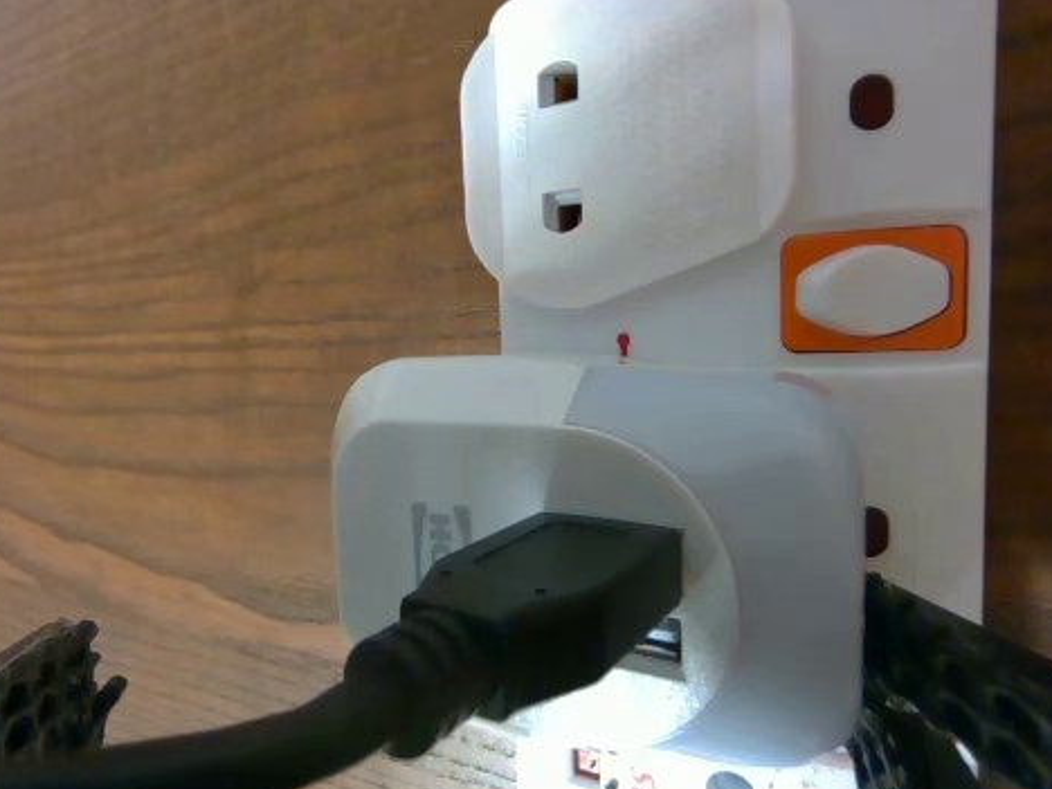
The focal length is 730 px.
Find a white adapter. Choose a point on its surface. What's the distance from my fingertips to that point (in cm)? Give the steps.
Where the fingertips would meet: pixel (428, 664), depth ≈ 9.5 cm
White adapter: pixel (729, 142), depth ≈ 9.6 cm
Ahead = object depth - fingertip depth = 9.6 - 9.5 = 0.1 cm
Right of the fingertips ≈ 4.0 cm
Down from the fingertips ≈ -6.9 cm
Distance = √(ahead² + right² + down²) = √(0.1² + 4.0² + (-6.9)²) = 8.0 cm
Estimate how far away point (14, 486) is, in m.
0.258
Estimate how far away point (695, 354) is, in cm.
10.4
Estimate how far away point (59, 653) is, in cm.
9.0
